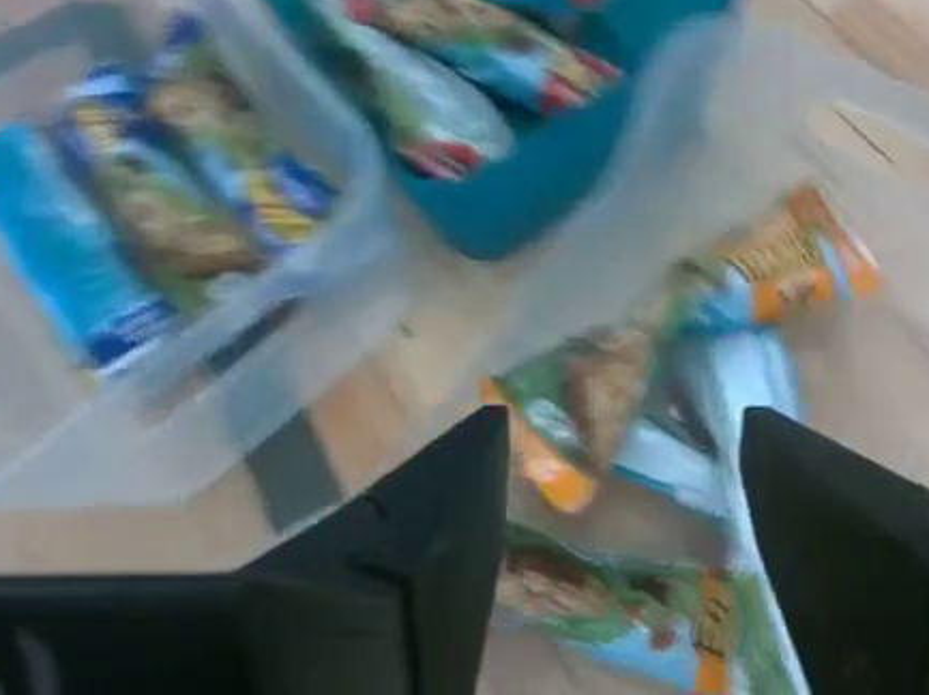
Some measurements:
With the gripper as reference, the orange-green granola bars @ 773,264 sits to the right.
Along the tool axis, the orange-green granola bars @ 773,264 sits beyond the tool tip by 10.5 cm.
